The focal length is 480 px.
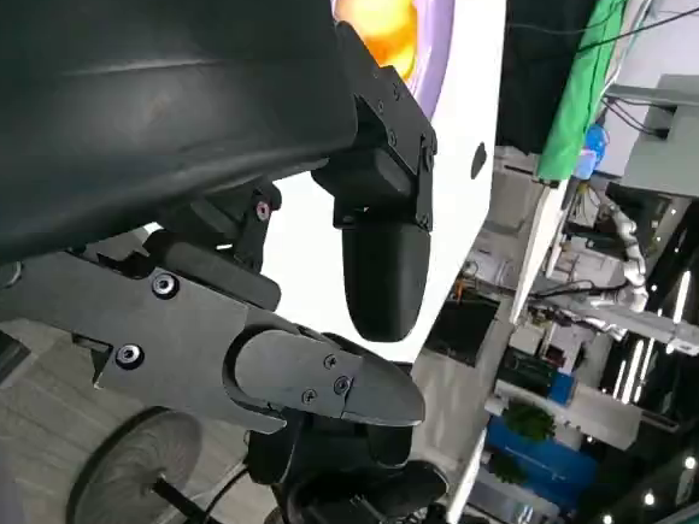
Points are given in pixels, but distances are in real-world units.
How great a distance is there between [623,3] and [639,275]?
5.838 ft

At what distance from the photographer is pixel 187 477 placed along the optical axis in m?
1.426

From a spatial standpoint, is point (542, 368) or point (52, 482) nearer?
point (52, 482)

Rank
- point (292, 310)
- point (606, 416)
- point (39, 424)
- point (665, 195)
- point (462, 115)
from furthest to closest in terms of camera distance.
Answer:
point (606, 416)
point (665, 195)
point (39, 424)
point (462, 115)
point (292, 310)

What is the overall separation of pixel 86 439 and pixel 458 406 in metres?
2.826

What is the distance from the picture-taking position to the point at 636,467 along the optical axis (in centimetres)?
405.0

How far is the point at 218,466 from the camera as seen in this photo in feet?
5.112

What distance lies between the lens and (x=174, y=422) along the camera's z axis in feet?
4.262

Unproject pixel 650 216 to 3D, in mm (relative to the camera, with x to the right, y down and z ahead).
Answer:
(1664, -256, 2559)

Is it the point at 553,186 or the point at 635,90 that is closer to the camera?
the point at 553,186

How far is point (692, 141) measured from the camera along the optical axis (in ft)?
4.444

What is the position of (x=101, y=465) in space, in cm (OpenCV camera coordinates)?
(-58.4, 48.2, 111.7)

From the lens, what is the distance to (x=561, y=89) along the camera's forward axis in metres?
0.901

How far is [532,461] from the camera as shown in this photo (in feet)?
14.394

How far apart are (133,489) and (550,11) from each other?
1442 mm

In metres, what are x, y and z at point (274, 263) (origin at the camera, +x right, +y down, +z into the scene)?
(-0.051, 0.001, 0.325)

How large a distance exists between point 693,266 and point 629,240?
2348 mm

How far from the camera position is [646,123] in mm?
1442

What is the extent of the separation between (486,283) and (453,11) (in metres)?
2.430

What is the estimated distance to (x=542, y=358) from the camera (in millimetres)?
4411

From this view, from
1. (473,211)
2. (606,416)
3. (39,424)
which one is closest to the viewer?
(473,211)

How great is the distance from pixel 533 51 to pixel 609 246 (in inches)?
87.70
